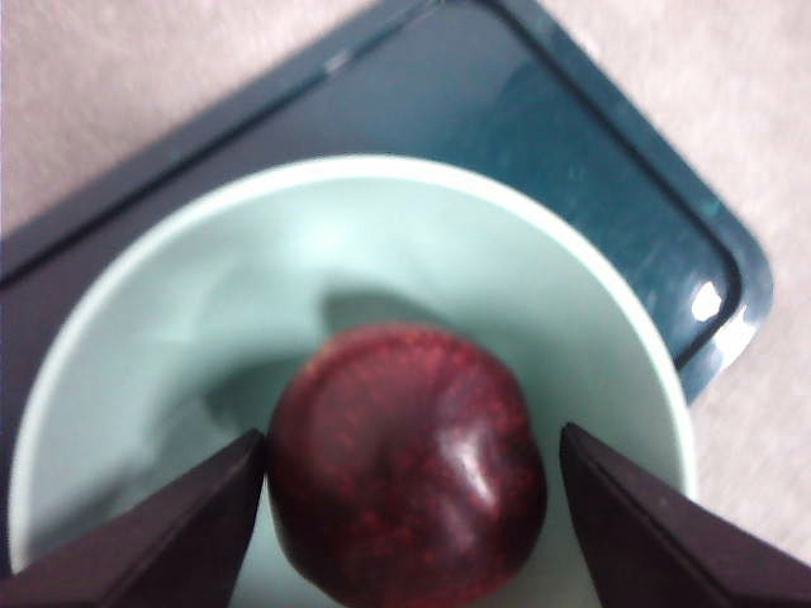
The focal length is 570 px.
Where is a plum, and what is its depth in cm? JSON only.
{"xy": [406, 470], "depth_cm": 9.4}
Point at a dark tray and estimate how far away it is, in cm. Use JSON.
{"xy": [570, 127], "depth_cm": 19.7}
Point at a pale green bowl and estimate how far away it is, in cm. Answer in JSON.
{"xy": [380, 172], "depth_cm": 12.0}
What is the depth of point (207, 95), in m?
0.179
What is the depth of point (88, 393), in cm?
10.4
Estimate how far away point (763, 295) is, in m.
0.190
